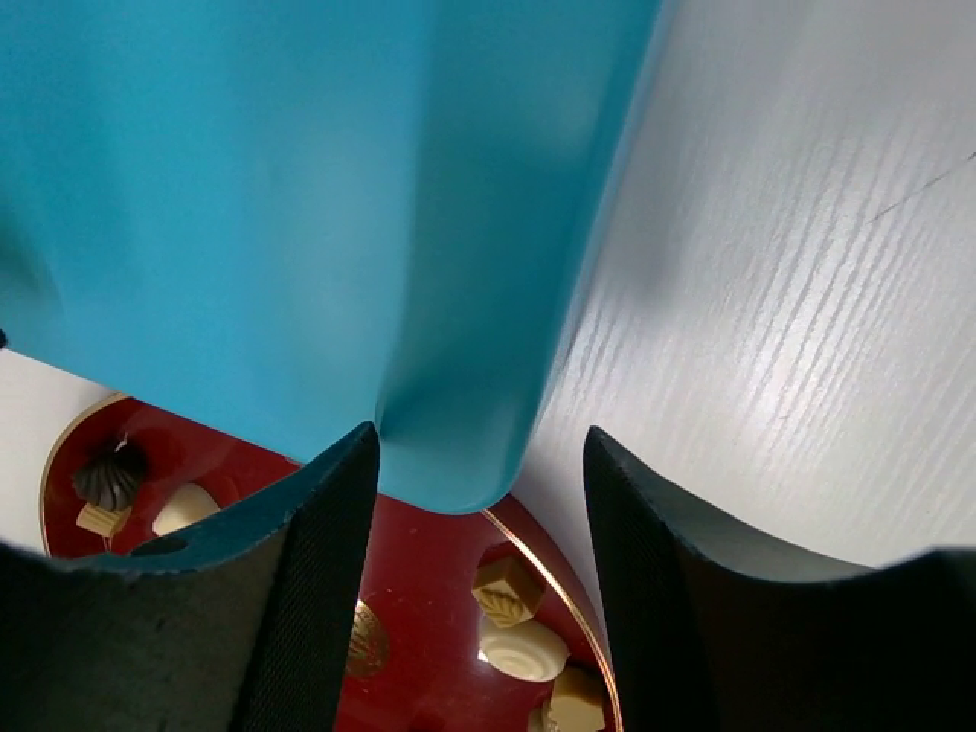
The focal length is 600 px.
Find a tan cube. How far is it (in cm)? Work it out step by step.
Position in the image: (507, 593)
Edge pixels: (484, 566), (530, 618)
Size in the image = √((530 - 484)² + (618 - 566)²) = 69 px
Actual size ≈ 2.8 cm
Depth = focal length × actual size / size in the image = 600 × 2.8 / 69 = 24.3 cm
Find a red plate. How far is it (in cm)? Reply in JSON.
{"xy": [418, 677], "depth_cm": 29.8}
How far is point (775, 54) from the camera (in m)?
0.15
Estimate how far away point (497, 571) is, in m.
0.24
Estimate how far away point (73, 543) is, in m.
0.32
